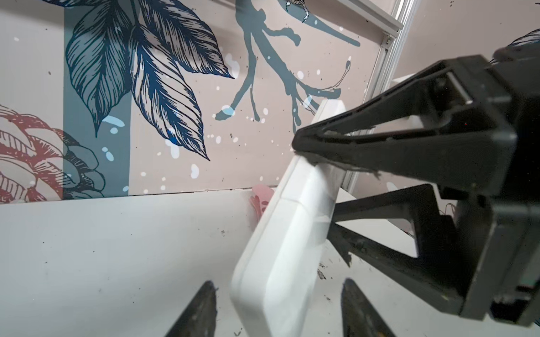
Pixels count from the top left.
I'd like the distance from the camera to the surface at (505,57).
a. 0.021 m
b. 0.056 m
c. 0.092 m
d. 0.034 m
c
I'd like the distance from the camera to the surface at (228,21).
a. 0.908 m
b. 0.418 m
b
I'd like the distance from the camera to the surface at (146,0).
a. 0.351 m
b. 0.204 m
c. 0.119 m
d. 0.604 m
a
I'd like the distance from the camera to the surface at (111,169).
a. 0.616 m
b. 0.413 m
b
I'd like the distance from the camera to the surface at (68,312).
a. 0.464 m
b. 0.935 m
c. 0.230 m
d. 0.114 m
c
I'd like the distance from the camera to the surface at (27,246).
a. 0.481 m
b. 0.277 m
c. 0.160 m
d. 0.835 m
b
